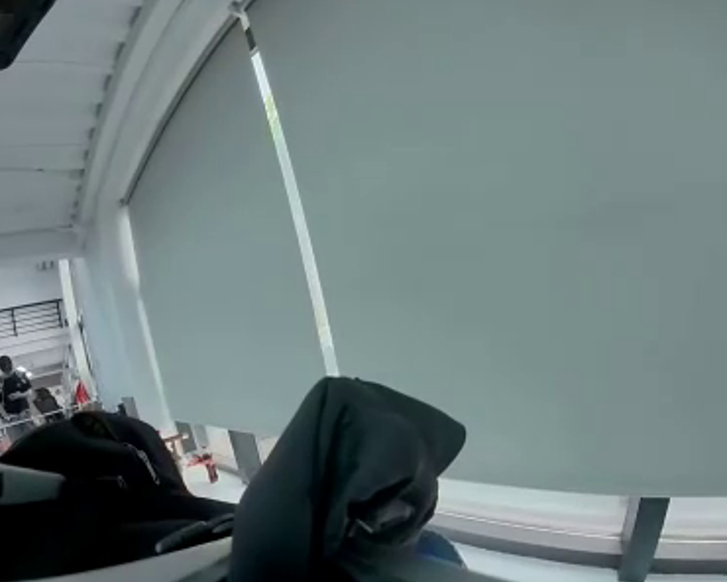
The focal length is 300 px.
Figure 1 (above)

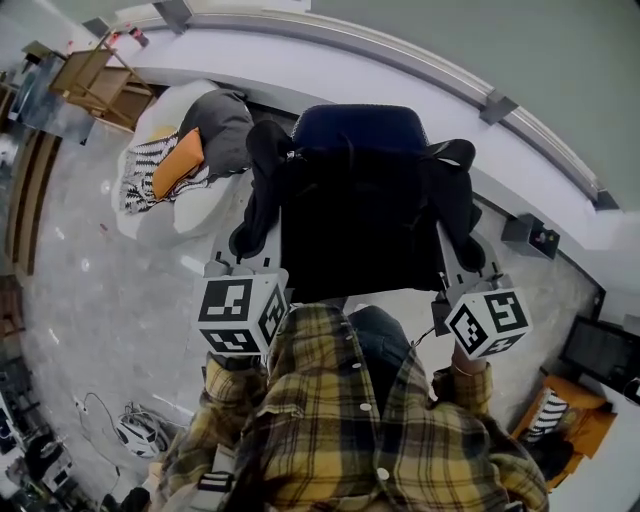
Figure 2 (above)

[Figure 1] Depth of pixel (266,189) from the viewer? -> 101.7 centimeters
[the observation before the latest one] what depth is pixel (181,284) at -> 141.4 centimeters
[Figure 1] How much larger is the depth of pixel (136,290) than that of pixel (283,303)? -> 85.0 centimeters
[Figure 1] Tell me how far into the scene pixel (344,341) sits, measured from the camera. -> 84.9 centimeters
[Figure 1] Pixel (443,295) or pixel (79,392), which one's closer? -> pixel (443,295)
